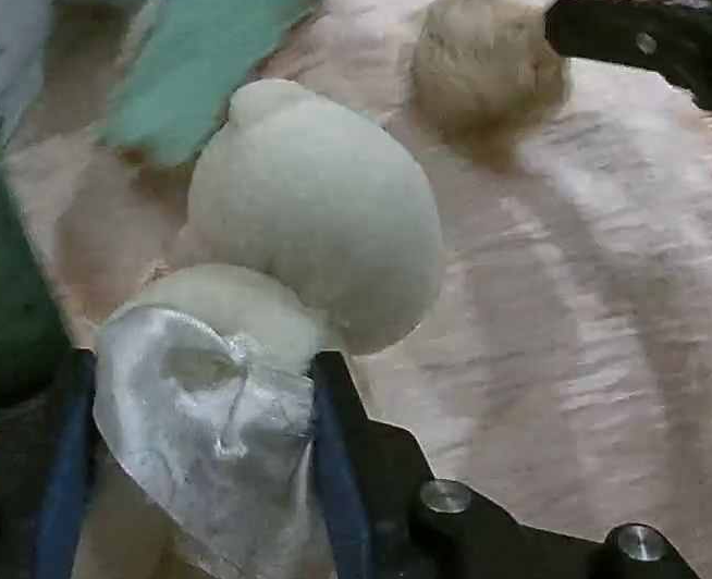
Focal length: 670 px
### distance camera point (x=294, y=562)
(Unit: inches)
~4.1 in.

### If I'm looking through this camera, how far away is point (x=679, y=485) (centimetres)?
~18.5 cm.

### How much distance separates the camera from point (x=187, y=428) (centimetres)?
~10.1 cm.

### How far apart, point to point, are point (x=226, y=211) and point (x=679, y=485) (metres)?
~0.160 m.

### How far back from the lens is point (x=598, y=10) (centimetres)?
~17.3 cm.

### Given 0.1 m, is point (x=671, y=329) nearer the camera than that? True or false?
False.

